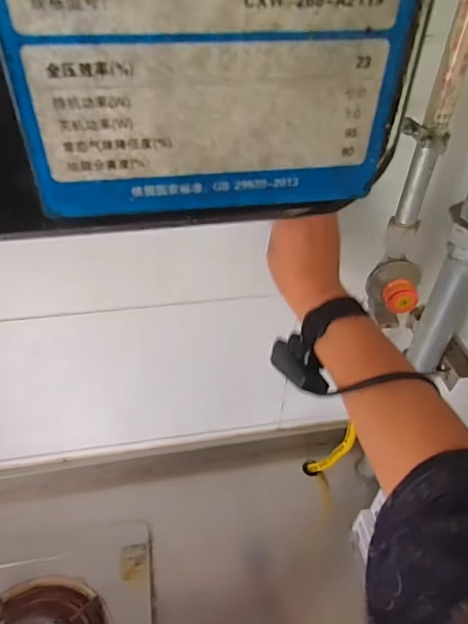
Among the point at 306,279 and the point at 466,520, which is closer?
the point at 466,520

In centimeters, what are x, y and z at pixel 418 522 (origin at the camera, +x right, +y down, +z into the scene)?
(12.3, 14.0, 30.2)

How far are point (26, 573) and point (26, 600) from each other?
0.090 metres

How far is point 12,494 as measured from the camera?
2.542ft

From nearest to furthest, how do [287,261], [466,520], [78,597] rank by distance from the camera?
[466,520] → [287,261] → [78,597]

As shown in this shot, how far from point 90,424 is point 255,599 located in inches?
19.76

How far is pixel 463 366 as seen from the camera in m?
0.621

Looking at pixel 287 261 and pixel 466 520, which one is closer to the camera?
pixel 466 520

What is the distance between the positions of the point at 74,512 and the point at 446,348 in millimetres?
665

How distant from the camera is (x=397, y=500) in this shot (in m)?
0.328

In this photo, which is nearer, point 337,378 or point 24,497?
point 337,378

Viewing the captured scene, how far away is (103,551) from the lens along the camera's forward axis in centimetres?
78.6

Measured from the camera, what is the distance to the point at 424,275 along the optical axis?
2.039ft

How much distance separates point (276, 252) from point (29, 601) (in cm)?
61.7

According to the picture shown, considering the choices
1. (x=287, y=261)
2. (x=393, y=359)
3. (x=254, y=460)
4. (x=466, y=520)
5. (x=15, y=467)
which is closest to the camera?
(x=466, y=520)

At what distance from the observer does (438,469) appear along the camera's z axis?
30.6 cm

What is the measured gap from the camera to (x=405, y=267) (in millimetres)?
515

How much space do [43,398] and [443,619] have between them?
67.9 centimetres

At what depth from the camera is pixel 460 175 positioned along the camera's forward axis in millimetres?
537

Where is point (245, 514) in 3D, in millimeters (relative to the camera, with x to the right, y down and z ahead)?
(24, 414, 931)

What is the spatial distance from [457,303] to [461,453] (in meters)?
0.299

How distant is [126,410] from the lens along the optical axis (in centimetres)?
80.6

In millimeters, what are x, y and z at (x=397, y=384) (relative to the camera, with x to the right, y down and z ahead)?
(133, 59, 370)
